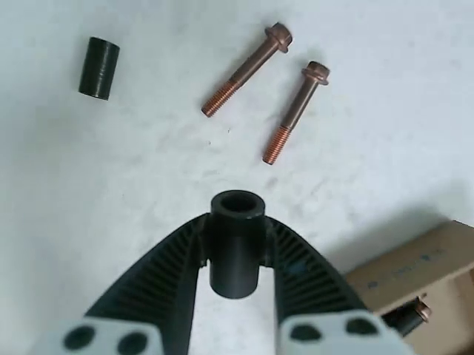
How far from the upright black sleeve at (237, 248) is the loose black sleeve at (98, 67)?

Around 14.4 cm.

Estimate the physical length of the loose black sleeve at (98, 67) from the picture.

It's about 3.3 cm long.

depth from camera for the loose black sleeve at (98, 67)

It's roughly 19.6 cm from the lens.

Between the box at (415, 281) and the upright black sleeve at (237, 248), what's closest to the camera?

The upright black sleeve is nearer the lens.

